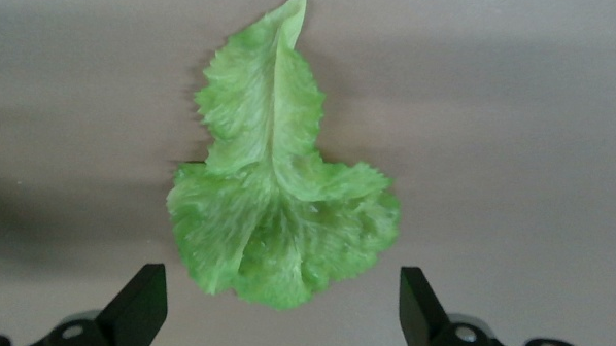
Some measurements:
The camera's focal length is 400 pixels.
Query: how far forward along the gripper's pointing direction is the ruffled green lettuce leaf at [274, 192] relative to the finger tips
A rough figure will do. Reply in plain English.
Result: 5 cm or so.
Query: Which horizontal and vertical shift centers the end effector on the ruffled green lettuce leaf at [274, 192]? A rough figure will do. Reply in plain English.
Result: You'd go 1 cm to the left and 2 cm up.
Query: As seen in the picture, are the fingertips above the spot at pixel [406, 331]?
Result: Yes.
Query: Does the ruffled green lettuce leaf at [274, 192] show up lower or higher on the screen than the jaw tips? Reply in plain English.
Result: The ruffled green lettuce leaf at [274, 192] is higher in the 2D image.
